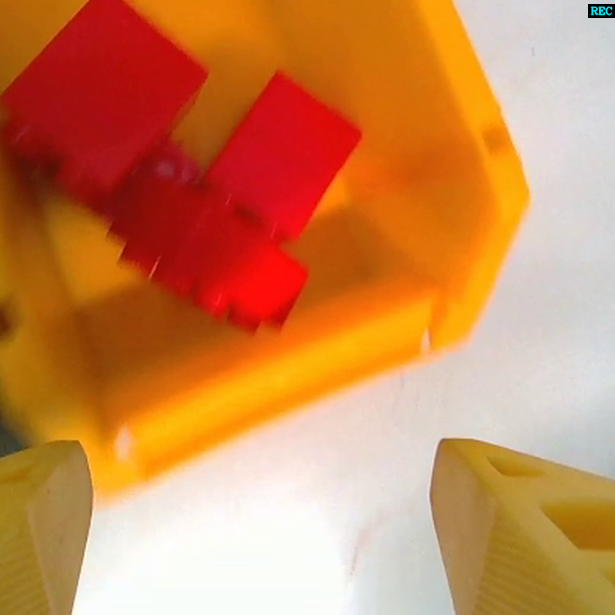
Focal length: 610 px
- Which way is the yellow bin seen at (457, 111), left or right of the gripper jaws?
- Right.
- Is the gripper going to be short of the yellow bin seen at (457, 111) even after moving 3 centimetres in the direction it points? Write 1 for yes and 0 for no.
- 1
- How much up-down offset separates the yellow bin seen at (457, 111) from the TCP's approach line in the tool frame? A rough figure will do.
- 4 centimetres up.
